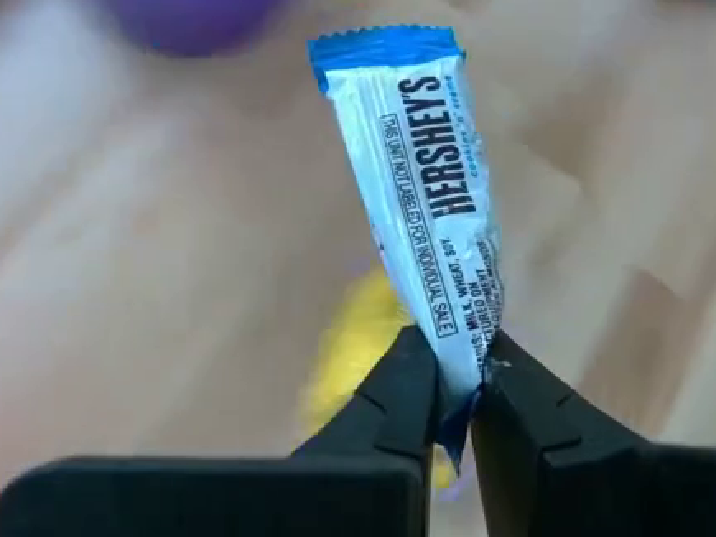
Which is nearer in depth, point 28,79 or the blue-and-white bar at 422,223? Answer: The blue-and-white bar at 422,223.
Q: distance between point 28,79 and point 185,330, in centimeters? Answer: 12.9 centimeters.
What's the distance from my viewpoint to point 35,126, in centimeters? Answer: 23.3 centimeters.
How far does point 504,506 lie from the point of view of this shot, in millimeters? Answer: 70 millimeters.
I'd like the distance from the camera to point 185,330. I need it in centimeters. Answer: 21.9 centimeters.
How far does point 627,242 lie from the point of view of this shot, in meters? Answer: 0.242 meters.
